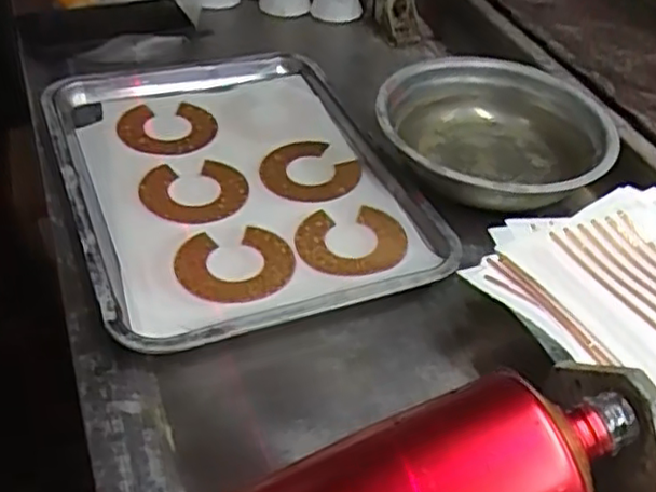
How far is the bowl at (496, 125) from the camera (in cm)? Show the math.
Endpoints: (374, 110), (620, 151)
Real size ≈ 21.7 cm
Apparent size = sqrt((620 - 374)^2 + (151 - 110)^2) = 249 px
Focal length ≈ 730 px
Depth = focal length * real size / apparent size = 730 * 21.7 / 249 = 63.6 cm
